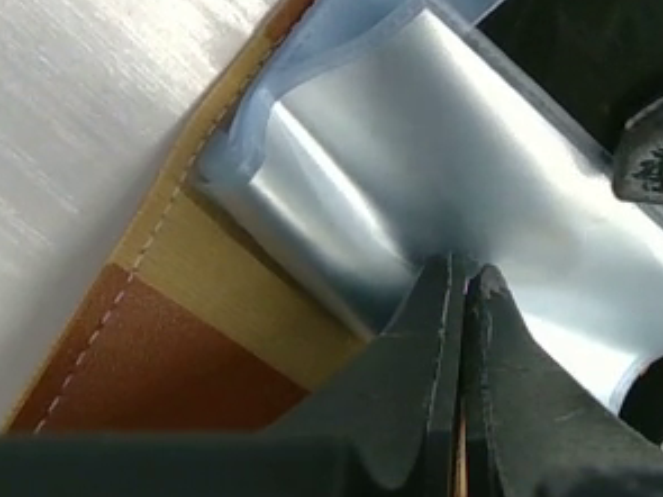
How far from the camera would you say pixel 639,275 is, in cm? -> 14.3 centimeters or so.
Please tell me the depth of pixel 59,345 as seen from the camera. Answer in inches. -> About 5.2 inches.
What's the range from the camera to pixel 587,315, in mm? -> 151 millimeters, roughly.
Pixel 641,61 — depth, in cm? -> 11.7 centimeters or so.
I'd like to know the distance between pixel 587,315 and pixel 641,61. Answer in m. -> Close to 0.051 meters.
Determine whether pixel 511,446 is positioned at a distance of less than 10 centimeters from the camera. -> Yes
